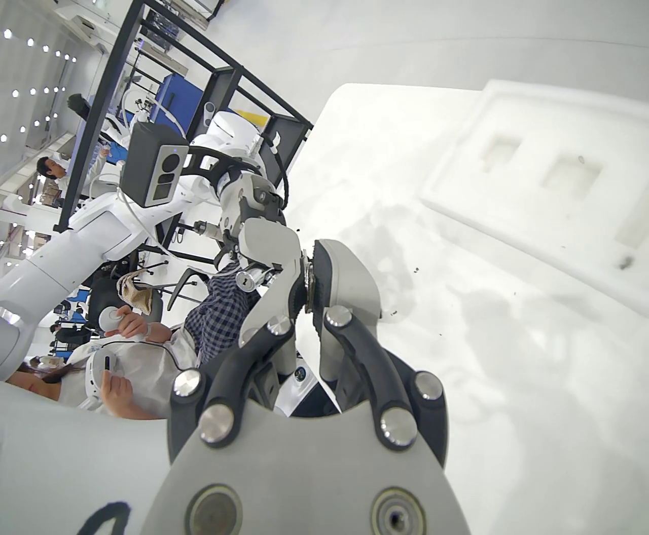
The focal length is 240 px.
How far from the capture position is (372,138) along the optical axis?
520 mm

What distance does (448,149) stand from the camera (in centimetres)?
37.1

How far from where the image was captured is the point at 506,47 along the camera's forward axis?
898mm

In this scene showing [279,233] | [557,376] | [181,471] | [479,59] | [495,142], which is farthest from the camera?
[479,59]

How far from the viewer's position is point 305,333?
0.535m

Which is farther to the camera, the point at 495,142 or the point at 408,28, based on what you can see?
the point at 408,28

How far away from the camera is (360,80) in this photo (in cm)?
142.9

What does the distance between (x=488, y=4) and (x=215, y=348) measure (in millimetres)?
1795

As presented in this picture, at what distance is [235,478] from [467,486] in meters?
0.412

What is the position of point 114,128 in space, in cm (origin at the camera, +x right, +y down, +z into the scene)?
(-206.5, -131.2, 235.1)

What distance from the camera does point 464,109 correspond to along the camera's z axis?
0.391 metres

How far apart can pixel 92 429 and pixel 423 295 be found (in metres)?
0.511

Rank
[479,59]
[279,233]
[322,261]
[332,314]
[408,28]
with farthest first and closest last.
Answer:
[408,28], [479,59], [279,233], [322,261], [332,314]

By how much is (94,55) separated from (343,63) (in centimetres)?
558.4

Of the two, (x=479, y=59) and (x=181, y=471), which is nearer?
(x=181, y=471)

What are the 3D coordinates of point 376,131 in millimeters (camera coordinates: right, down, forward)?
(129, -269, 513)

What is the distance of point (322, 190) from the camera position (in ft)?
1.961

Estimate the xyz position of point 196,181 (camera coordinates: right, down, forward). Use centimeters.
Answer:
(-17.4, -10.9, 34.6)

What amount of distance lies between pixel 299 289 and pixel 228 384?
5.4 centimetres

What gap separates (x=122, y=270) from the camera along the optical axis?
10.267ft

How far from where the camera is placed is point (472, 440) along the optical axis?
0.982 ft

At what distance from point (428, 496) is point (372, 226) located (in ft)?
1.492

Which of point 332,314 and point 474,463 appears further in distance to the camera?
point 474,463
